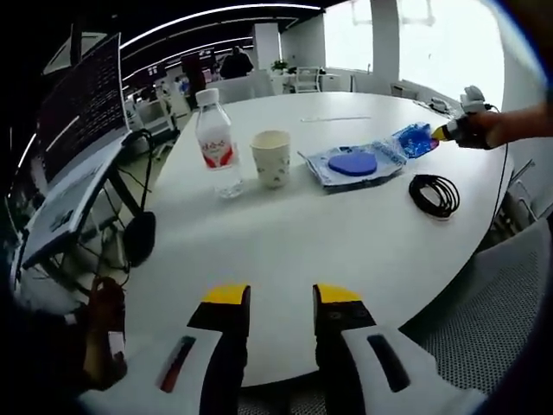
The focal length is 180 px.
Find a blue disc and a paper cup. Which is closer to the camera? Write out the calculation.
Blue disc: pixel (358, 163), depth ≈ 32.7 cm
Paper cup: pixel (273, 173), depth ≈ 28.2 cm
Depths: 28.2 < 32.7
Closer to the camera: paper cup
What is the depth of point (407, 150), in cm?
34.4
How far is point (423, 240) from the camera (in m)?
0.202
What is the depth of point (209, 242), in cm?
23.4
